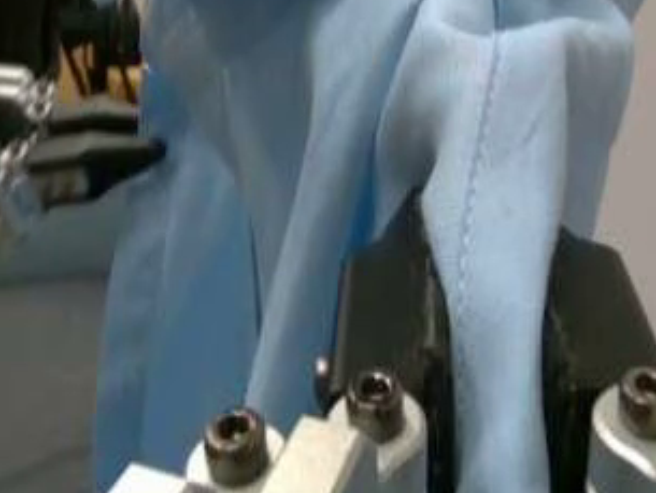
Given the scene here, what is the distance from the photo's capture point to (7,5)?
6.326 feet

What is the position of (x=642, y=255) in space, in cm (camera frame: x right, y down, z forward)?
(33.3, 0.7, 71.0)

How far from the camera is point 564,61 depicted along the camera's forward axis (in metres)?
0.124

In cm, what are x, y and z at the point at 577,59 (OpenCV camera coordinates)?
(4.7, -2.6, 12.7)

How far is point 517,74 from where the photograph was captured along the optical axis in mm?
122

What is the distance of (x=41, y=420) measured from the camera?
114.3 centimetres

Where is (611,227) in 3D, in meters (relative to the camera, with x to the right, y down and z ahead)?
(0.312, -0.016, 0.741)

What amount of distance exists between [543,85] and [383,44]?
3.5 cm

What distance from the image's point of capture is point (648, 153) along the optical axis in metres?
0.692

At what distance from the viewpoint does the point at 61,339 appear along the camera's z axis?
1317 mm

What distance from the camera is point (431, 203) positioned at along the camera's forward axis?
0.122 meters

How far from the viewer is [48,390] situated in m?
1.201

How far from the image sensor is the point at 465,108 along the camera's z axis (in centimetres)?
12.2
